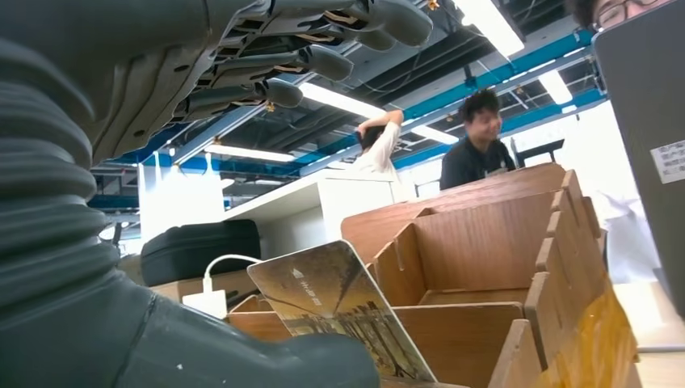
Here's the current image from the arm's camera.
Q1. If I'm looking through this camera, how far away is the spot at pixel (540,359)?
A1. Roughly 95 millimeters

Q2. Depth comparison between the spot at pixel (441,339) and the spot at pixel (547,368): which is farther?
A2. The spot at pixel (441,339)

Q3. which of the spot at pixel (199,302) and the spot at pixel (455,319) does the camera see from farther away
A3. The spot at pixel (199,302)

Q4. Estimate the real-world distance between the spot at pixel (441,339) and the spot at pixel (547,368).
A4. Roughly 32 millimeters

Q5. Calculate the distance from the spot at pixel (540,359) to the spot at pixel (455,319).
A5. Roughly 26 millimeters

